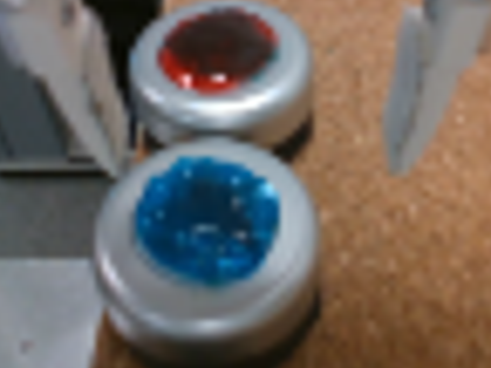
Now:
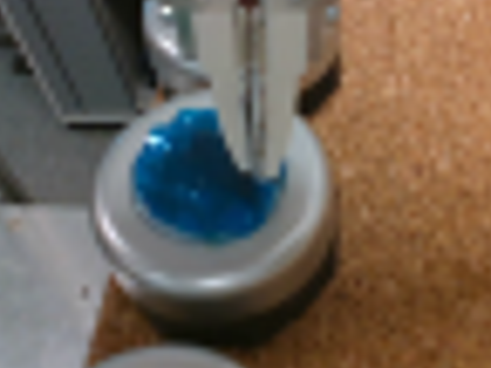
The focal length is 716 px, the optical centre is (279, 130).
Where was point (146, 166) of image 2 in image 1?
[146, 212]
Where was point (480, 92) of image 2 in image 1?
[443, 142]
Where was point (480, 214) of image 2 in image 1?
[449, 256]
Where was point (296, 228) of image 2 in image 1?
[289, 271]
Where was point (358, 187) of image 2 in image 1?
[334, 231]
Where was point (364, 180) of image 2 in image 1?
[341, 225]
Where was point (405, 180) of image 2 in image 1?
[379, 225]
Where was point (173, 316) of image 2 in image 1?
[170, 360]
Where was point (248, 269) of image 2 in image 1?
[246, 311]
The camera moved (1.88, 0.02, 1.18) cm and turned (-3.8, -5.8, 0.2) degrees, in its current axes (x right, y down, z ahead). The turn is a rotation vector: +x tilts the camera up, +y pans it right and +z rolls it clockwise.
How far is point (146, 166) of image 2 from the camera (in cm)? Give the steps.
Match in image 1: (146, 212)
Lens distortion: small
Corrected for the turn = (146, 212) rotated by (3.8, 5.8, -0.2) degrees = (221, 164)
Shift in x = 221 − 146 = 75 px
Pixels from centre = 221 − 279 = -58 px
Depth = (focal length × move right − pixels from centre × move ahead) / shift = (716 × 1.88 − (-58) × 1.18) / 75 = (1346.08 − (-68.44)) / 75 = 1414.52 / 75 = 18.9 cm
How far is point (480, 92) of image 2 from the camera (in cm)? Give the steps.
Match in image 1: (443, 142)
Lens distortion: small
Corrected for the turn = (443, 142) rotated by (3.8, 5.8, -0.2) degrees = (522, 93)
Shift in x = 522 − 480 = 42 px
Pixels from centre = 522 − 279 = 243 px
Depth = (focal length × move right − pixels from centre × move ahead) / shift = (716 × 1.88 − 243 × 1.18) / 42 = (1346.08 − 286.74) / 42 = 1059.34 / 42 = 25.2 cm
